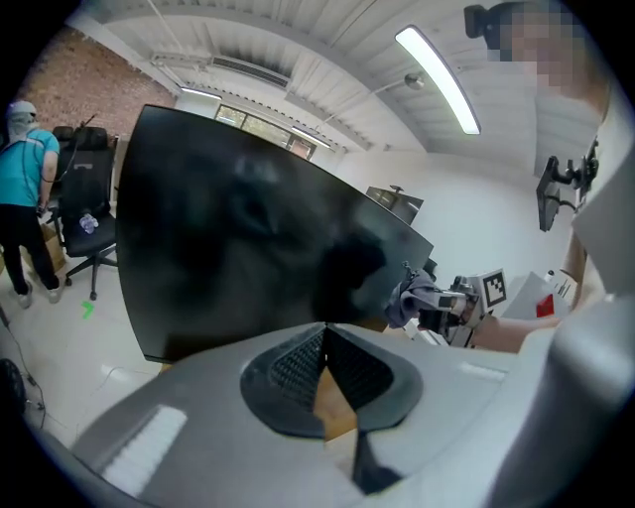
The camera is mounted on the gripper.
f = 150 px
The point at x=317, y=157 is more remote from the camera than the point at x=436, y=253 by 9.5 feet.
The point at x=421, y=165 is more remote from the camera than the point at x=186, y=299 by 6.6 feet.
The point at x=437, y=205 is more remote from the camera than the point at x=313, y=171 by 5.5 feet.
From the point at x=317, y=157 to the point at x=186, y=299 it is 18.3 feet.
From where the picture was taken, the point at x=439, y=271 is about 5.4 feet away.
